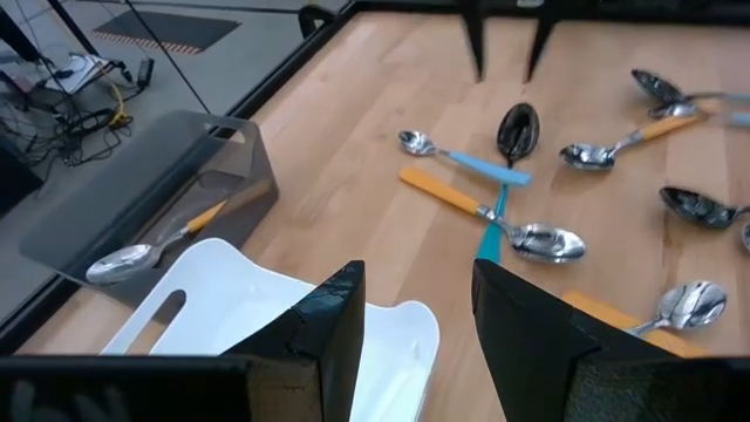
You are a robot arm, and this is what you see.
1. If the photo were cut vertically halfway between the orange handle @ [415, 176] and the silver spoon @ [694, 304], would the silver spoon @ [694, 304] be on the right or left piece?
right
2. If a plate must go to the right of both the silver spoon @ [694, 304] and the orange handle @ [415, 176] in the image, which one must it go beside, the orange handle @ [415, 176] or the silver spoon @ [694, 304]?
the silver spoon
3. Which would a lidar pulse from the camera bounce back from sooner: the orange handle @ [415, 176] or the silver spoon @ [694, 304]?
the silver spoon
